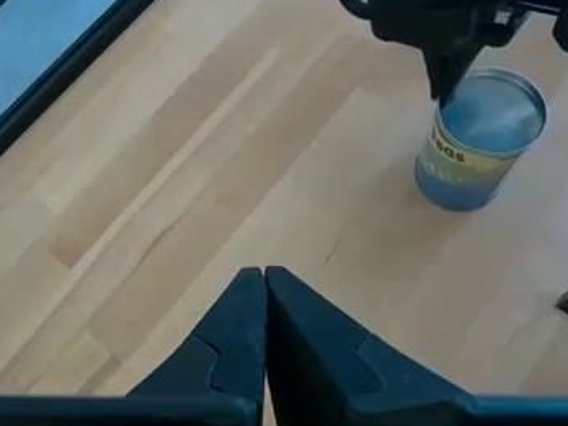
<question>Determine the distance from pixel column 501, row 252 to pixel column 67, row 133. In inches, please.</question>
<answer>About 15.8 in.</answer>
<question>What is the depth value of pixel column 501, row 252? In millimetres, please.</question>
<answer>It's roughly 437 mm from the lens.</answer>
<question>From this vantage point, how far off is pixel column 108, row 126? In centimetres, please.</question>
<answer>Depth: 49.9 cm.</answer>
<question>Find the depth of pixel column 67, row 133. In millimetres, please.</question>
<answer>499 mm from the camera.</answer>
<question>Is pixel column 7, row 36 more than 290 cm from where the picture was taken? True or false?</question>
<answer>false</answer>
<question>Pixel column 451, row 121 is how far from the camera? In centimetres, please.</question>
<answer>Close to 37.6 cm.</answer>
